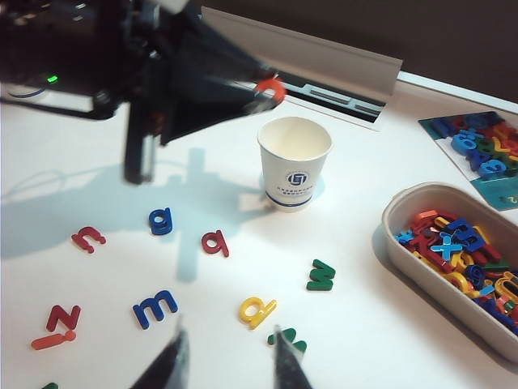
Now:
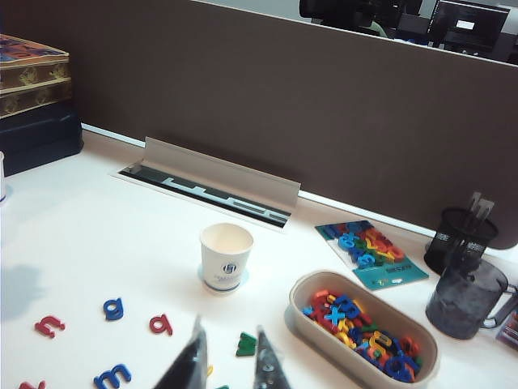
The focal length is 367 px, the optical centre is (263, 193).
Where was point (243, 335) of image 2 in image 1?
[316, 262]
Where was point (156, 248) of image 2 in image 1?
[212, 148]
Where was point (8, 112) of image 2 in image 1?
out of view
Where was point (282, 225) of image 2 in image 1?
[372, 120]
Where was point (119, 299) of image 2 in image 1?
[168, 209]
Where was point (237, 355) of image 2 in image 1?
[308, 288]
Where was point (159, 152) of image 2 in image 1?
[217, 27]
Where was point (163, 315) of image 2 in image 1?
[219, 231]
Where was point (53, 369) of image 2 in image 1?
[88, 293]
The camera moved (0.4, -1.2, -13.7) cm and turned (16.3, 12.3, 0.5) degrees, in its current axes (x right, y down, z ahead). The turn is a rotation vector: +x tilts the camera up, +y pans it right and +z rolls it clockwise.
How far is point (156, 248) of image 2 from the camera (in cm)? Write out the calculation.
Same point in image 1: (212, 148)
Lens distortion: small
With the camera's turn undone = (212, 148) rotated by (-16.3, -12.3, -0.5) degrees = (127, 255)
Shift in x = 127 - 156 = -29 px
Pixels from centre = 127 - 263 = -136 px
Depth = (focal length * move right - pixels from centre * move ahead) / shift = (367 * 0.4 - (-136) * (-13.7)) / (-29) = (146.8 - 1863.2) / (-29) = -1716.4 / (-29) = 59.2 cm
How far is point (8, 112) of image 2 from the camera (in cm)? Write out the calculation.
Same point in image 1: out of view, so can't triangulate
Depth by eye ≈ 71.9 cm
